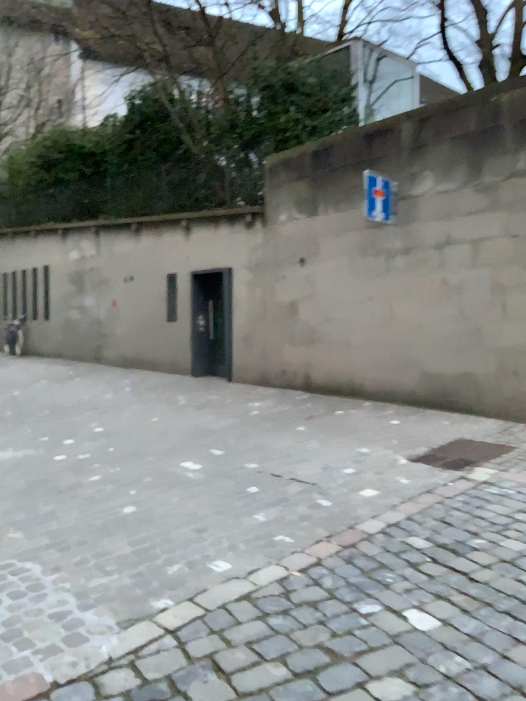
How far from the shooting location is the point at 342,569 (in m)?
2.84

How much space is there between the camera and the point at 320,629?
7.61 ft

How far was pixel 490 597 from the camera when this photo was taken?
2.53 metres

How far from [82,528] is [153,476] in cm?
100

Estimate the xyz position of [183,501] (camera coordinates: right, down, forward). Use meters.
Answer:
(-0.51, 1.03, 3.80)

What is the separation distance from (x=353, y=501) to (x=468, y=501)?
72cm

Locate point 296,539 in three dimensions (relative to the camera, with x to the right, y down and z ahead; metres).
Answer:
(0.19, 1.07, 3.18)

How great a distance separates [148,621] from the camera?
2398 millimetres

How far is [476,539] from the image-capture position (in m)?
3.13

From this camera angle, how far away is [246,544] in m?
3.11

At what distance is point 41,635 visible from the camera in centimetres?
232

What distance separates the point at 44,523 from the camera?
3.51 meters

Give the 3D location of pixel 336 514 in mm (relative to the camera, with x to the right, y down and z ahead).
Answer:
(454, 1039, 3520)

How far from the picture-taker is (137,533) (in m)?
3.29

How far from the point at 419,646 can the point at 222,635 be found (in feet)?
2.48
